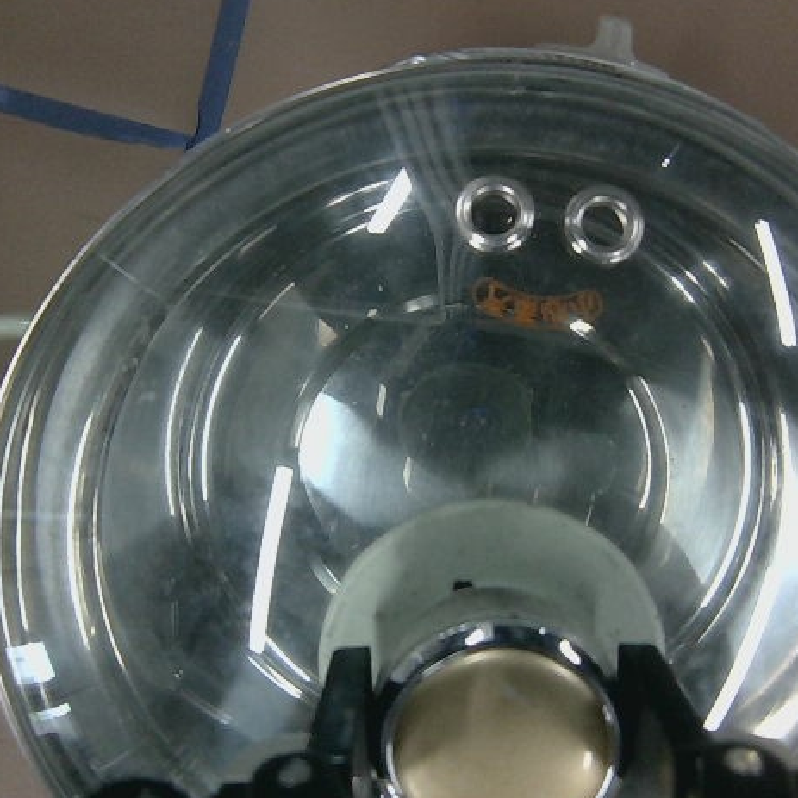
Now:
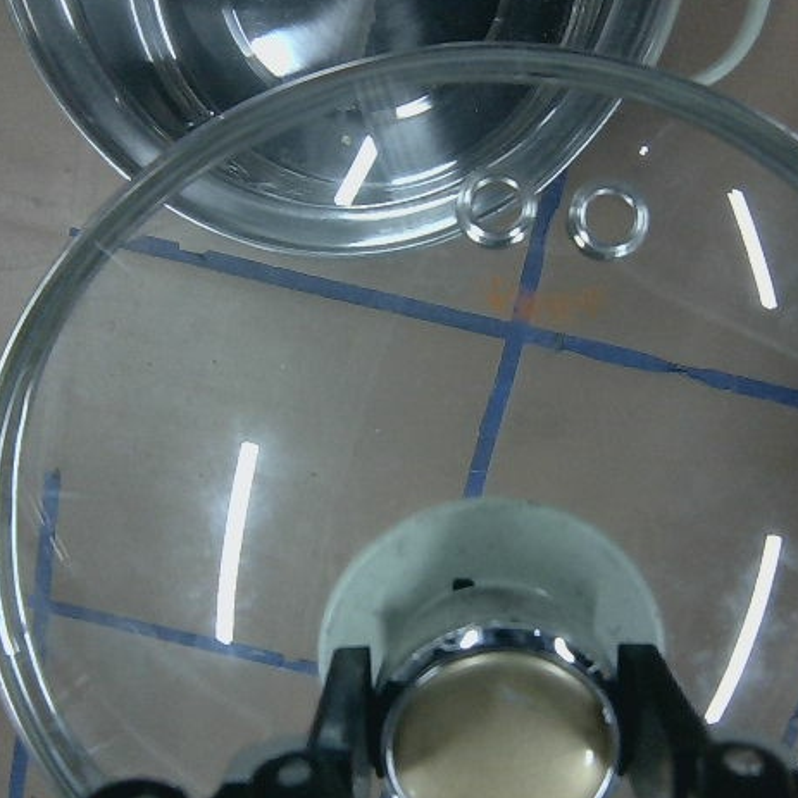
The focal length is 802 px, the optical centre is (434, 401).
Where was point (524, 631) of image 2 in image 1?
moved
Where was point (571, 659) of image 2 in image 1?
moved
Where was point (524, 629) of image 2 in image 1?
moved
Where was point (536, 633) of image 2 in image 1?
moved
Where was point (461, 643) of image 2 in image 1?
moved
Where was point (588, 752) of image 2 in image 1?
moved
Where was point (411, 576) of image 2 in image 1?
moved
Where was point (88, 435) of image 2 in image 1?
out of view
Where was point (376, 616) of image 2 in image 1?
moved
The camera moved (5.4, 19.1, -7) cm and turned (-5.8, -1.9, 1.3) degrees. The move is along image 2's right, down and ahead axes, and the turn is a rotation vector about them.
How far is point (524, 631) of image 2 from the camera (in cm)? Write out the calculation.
Match in image 1: it moved, so can't triangulate
Depth ≈ 14.1 cm
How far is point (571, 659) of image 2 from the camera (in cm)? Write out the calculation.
Match in image 1: it moved, so can't triangulate
Depth ≈ 13.9 cm
